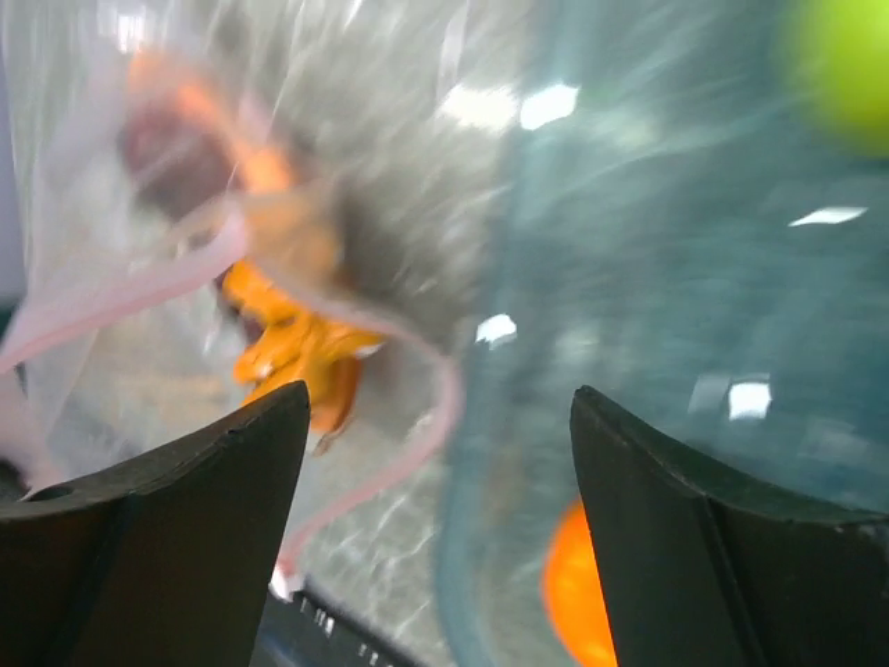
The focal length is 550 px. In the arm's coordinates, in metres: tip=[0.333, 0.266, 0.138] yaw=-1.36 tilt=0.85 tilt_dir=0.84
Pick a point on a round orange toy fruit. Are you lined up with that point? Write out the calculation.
Round orange toy fruit: pixel (572, 589)
Going straight down, the gripper lands at: (599, 320)
Offset right in the image ≈ 0.015 m (measured in the arm's xy plane; from this camera angle, the point appears left of the landing spot)
Offset up in the image ≈ -0.101 m
Image right, in the arm's axes = (cos(yaw), sin(yaw)) = (cos(-1.36), sin(-1.36)) = (0.209, -0.978)
Image up, in the arm's axes = (-sin(yaw), cos(yaw)) = (0.978, 0.209)
Move = offset right × image right + offset up × image up = 0.015 × (0.209, -0.978) + (-0.101) × (0.978, 0.209) = (-0.096, -0.036) m
Goal = tip + move = (0.333, 0.266) + (-0.096, -0.036) = (0.237, 0.230) m
Length of the move = √((-0.096)² + (-0.036)²) = 0.103 m
Lined up (within 0.02 m)? 0.103 ≥ 0.02, so no
